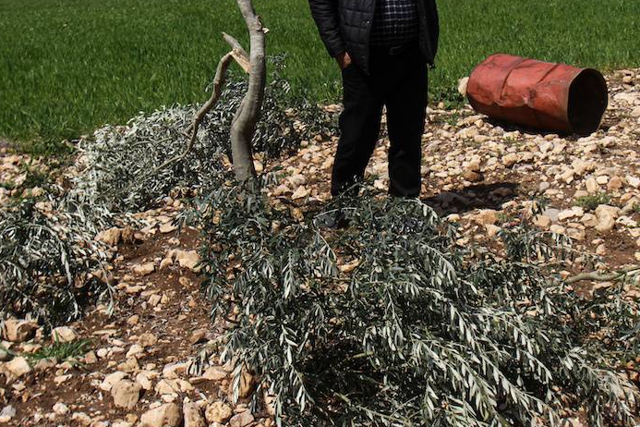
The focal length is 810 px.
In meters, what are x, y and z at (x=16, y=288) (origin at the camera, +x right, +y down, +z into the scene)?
(-1.47, 0.36, 4.10)

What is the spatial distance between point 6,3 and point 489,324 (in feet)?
95.4

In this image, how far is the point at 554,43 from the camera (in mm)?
10890

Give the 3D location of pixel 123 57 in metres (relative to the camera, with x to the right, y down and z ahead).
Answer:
(-3.04, -2.42, 12.66)

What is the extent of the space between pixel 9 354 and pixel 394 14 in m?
2.59

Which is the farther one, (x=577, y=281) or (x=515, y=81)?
(x=515, y=81)

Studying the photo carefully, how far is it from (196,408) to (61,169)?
4079 mm

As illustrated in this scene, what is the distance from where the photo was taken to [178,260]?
15.0 feet

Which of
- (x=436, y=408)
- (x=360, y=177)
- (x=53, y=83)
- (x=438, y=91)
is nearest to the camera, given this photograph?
(x=436, y=408)

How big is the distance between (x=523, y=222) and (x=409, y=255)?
862 millimetres

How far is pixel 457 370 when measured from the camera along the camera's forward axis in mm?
2815

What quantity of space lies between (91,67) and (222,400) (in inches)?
363

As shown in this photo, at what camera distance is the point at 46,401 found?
3507 millimetres

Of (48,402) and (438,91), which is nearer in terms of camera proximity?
(48,402)

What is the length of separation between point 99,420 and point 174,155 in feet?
8.45

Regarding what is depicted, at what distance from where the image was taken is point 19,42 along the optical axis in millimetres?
16060

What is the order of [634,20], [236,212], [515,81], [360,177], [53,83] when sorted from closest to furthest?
[236,212] → [360,177] → [515,81] → [53,83] → [634,20]

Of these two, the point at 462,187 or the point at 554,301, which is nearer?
the point at 554,301

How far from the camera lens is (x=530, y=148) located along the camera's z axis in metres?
6.42

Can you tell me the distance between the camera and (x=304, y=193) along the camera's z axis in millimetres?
5819

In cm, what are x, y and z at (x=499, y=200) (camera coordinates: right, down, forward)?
(121, -9, 544)

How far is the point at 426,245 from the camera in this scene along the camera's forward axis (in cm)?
304

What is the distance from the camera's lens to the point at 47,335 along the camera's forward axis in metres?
4.01
